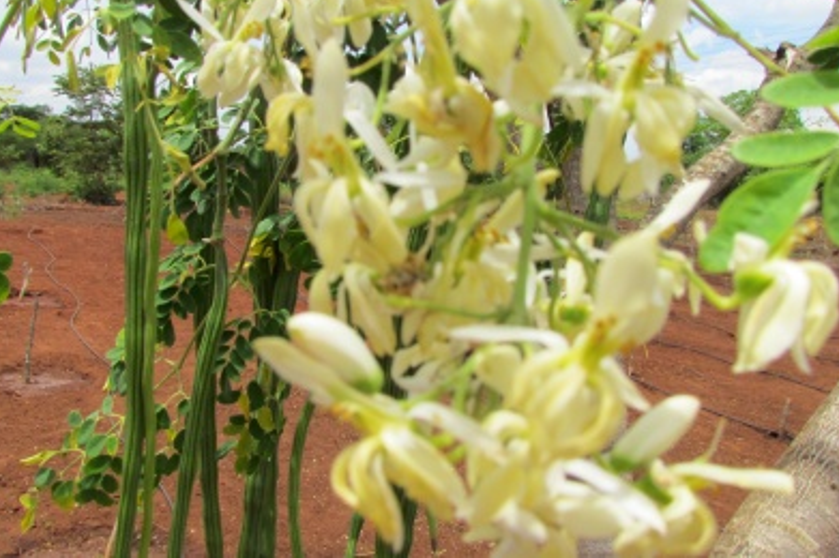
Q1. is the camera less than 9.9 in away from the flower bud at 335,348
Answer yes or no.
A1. Yes

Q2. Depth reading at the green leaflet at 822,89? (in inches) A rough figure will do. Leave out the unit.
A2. 9

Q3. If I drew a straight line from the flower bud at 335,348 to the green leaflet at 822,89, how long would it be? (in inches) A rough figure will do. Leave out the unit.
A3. 4

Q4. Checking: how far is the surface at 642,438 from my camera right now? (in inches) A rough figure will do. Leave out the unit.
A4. 7

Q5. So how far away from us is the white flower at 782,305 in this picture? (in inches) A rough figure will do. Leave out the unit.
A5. 7

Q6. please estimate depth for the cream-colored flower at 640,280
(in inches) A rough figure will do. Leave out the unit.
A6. 7

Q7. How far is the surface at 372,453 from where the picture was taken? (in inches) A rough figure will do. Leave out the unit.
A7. 7

